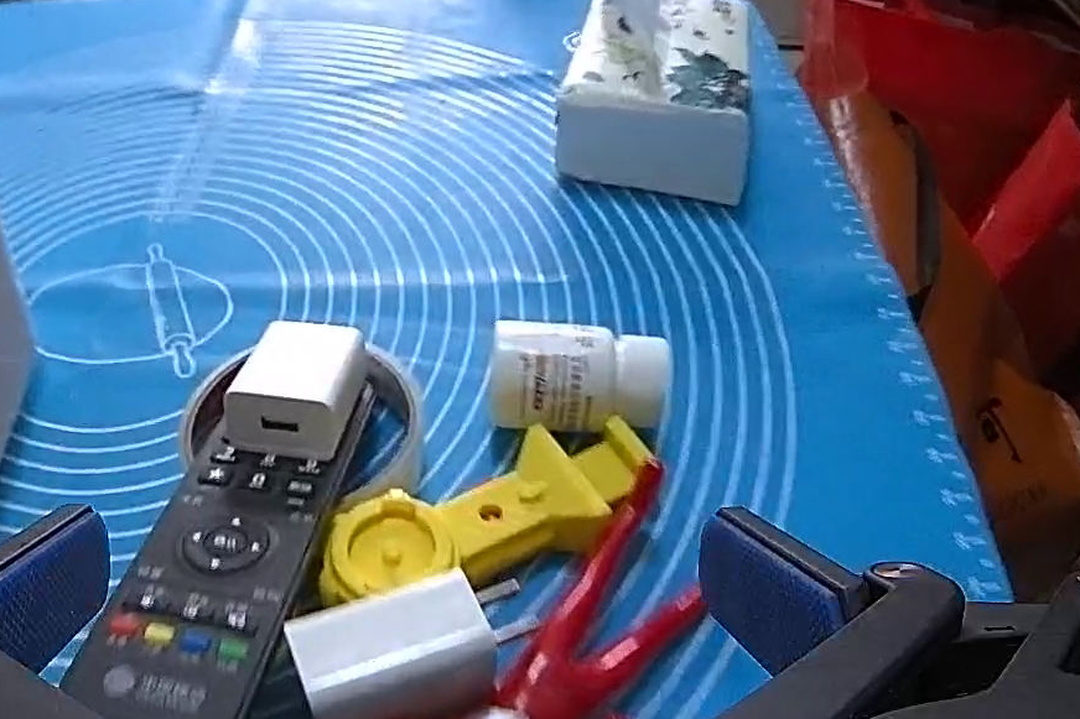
Sliding the white pill bottle at pixel column 556, row 374 straight sideways in the image until it meets the tape roll, which direction would it travel: left or right?
left
Suppose the picture is spun 180°: on which side of the tape roll does the white pill bottle at pixel column 556, row 374 land, left or right?
left
